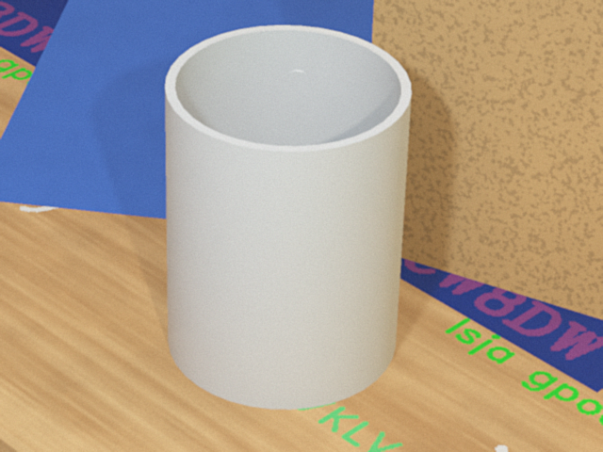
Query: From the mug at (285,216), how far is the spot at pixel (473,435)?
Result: 0.097 m
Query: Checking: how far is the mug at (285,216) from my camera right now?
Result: 0.670 m
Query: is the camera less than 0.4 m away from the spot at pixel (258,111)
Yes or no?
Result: no
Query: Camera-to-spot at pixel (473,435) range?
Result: 0.704 m
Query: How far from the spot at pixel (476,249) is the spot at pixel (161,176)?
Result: 0.128 m
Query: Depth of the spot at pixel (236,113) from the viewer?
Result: 0.730 m
